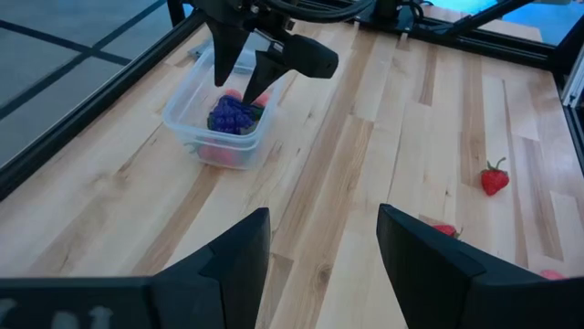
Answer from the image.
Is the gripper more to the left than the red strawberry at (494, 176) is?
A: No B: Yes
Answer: B
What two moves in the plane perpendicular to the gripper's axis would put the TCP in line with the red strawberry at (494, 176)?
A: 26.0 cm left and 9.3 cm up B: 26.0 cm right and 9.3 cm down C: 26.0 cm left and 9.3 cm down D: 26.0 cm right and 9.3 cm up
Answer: B
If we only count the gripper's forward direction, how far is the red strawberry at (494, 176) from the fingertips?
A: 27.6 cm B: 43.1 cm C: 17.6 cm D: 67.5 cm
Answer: A
